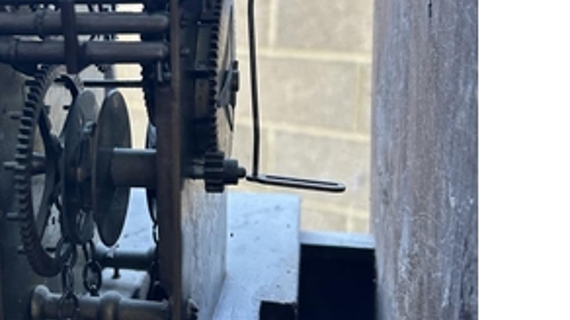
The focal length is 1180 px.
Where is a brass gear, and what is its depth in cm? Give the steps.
Pixel: (41, 168)
Opposite edges: (40, 276), (47, 67)
Size in the image = √((47 - 40)² + (276 - 67)²) = 209 px
Real size ≈ 7.6 cm
Depth = focal length × real size / size in the image = 1180 × 7.6 / 209 = 42.9 cm
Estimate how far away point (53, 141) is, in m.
0.431
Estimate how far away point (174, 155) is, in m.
0.408
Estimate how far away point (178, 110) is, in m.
0.406
